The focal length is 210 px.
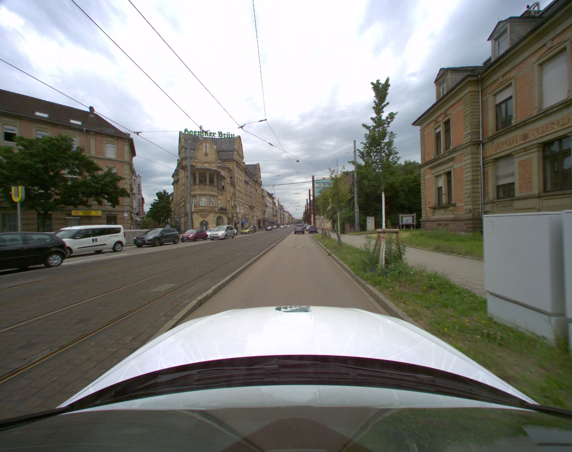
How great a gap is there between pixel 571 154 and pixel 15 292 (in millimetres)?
20578

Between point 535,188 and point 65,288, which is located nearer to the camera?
point 65,288

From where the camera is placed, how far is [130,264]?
8511mm

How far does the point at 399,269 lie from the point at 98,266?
421 inches

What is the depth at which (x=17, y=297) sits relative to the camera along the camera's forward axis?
4703 millimetres

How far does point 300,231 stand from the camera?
37477 mm

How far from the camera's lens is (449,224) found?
1702cm

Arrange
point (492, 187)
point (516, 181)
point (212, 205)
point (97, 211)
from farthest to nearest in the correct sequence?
point (212, 205) > point (97, 211) > point (492, 187) > point (516, 181)

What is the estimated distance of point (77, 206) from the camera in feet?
82.3

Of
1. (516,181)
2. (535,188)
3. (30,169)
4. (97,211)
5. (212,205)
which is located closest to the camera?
(535,188)

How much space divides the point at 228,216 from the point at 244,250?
38.4m

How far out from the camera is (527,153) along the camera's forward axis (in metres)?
11.8

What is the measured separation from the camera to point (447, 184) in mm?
17442

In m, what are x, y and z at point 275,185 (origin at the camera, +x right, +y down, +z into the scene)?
(-2.10, -5.39, 30.22)

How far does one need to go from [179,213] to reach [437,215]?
2475 inches

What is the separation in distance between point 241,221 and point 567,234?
2083 inches

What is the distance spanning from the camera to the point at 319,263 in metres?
8.82

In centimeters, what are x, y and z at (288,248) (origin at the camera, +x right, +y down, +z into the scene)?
(-10, 161, 1457)

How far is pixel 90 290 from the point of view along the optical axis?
505 centimetres

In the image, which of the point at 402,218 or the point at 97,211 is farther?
the point at 97,211

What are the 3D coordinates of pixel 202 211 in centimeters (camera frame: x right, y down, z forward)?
(-1626, -234, 3974)

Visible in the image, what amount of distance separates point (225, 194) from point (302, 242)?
33053mm
